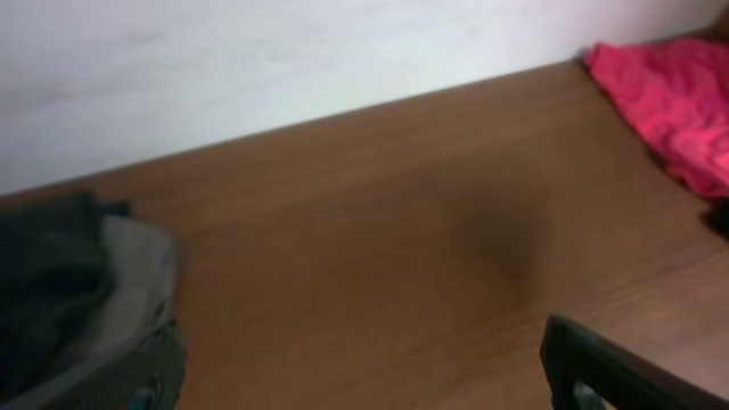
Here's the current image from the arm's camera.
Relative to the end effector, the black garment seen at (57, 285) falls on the left.
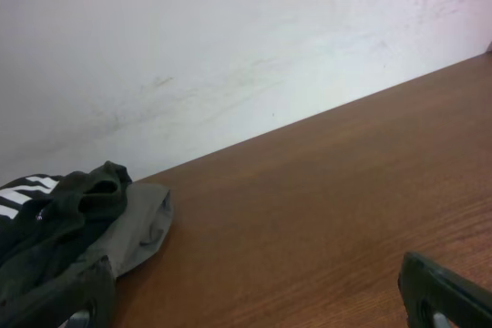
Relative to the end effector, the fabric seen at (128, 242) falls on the left.
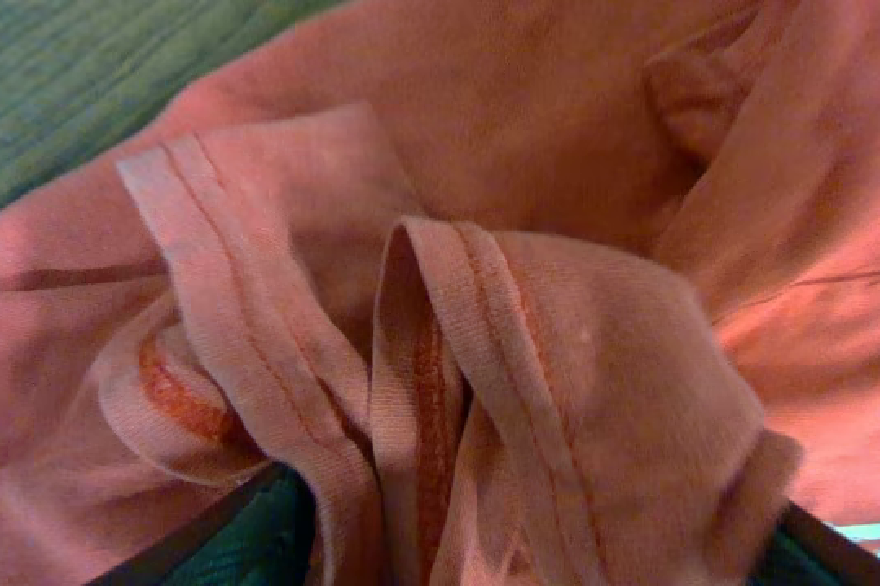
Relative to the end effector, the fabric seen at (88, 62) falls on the left.
